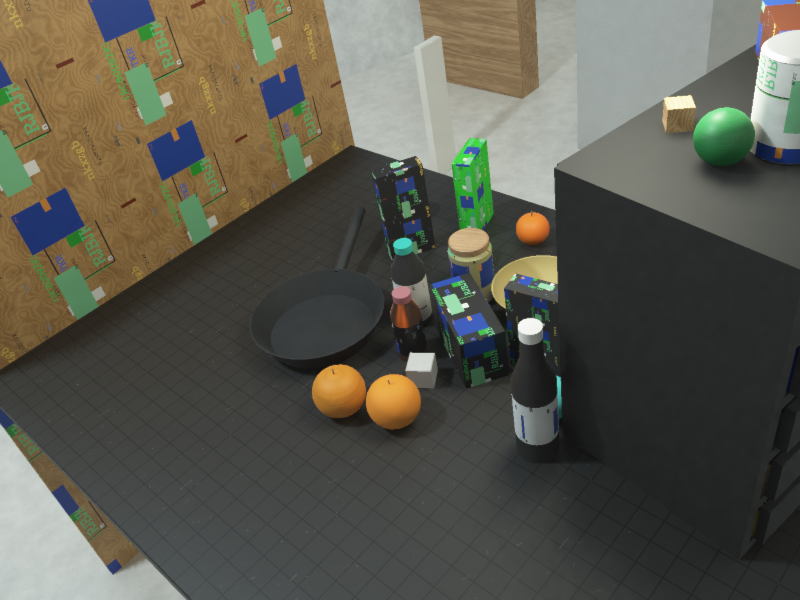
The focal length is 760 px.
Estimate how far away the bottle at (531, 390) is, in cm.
96.7
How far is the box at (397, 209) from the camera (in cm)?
144.2
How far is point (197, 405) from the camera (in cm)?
124.8
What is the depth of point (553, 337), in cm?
111.4
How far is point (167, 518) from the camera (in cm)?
108.0
